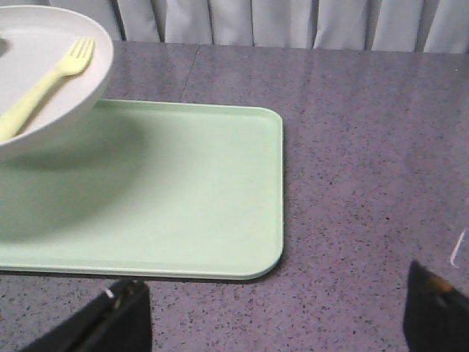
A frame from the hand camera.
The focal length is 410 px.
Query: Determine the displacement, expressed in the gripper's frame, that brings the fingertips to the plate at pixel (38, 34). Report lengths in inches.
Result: In the gripper's frame, the offset from the fingertips to the plate at pixel (38, 34) is 9.5 inches to the left, 2.8 inches up and 14.2 inches forward.
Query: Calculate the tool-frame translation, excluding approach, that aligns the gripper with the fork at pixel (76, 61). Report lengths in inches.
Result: To center the fork at pixel (76, 61) on the tool axis, the gripper moves 7.5 inches to the left and 1.9 inches up.
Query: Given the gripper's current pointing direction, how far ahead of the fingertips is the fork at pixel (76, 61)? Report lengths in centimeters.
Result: Looks like 32.6 centimeters.
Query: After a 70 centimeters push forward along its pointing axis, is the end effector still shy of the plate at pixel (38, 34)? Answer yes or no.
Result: No.
